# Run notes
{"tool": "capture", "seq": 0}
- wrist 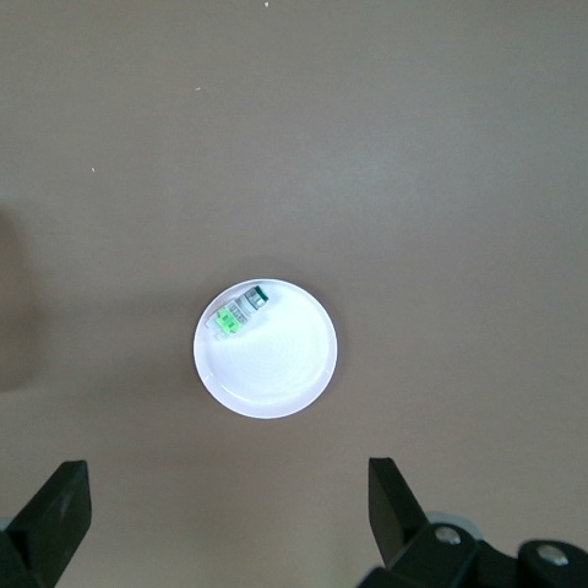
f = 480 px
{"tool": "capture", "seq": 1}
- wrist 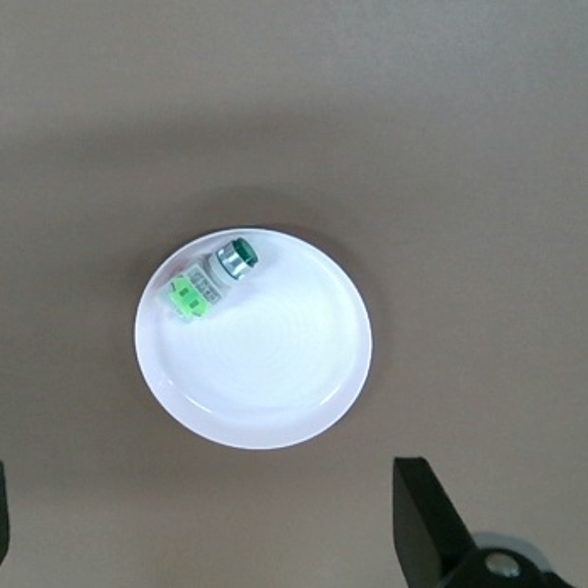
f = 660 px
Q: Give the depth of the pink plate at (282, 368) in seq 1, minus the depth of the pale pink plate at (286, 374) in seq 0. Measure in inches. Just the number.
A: -4.0
